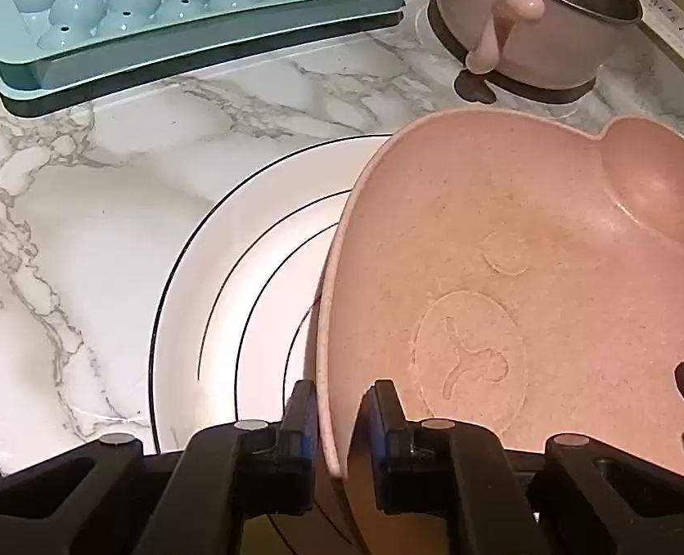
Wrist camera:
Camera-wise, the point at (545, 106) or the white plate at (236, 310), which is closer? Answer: The closer one is the white plate at (236, 310).
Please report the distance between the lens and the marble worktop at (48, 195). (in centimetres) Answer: I'd say 22.0 cm.
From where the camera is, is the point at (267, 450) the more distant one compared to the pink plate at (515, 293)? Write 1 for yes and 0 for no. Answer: 0
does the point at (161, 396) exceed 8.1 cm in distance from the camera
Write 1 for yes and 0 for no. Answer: 1
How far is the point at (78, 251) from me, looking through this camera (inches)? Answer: The depth is 8.3 in.
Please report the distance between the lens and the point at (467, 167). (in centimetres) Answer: It's 21.8 cm away.
